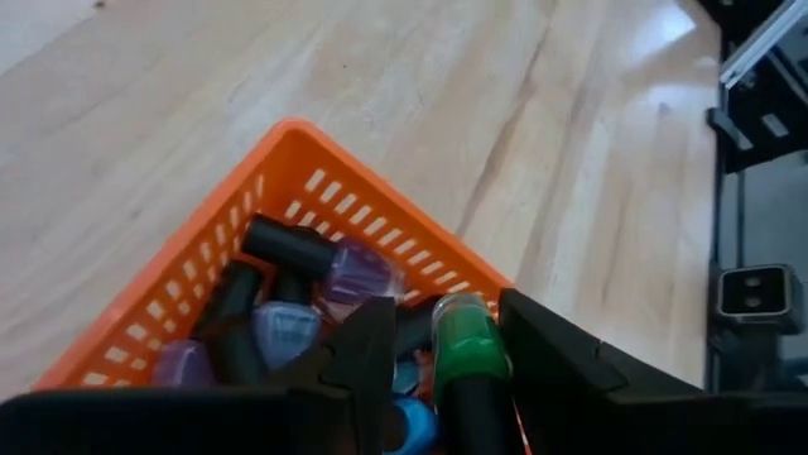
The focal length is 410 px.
Which side of the green bottle seen at (467,343), left or right from the camera's view, can a gripper come in from sideways with no risk of bumping the cap seen at (287,245)?
right
If something were placed exactly halfway between the green bottle seen at (467,343) and the purple nail polish bottle seen at (183,370), would it appear to the right of the green bottle seen at (467,343)?
no
With y measured upward from the image's bottom edge, which of the purple nail polish bottle seen at (183,370) or the cap seen at (287,245) comes first when sorting by y descending?
the cap
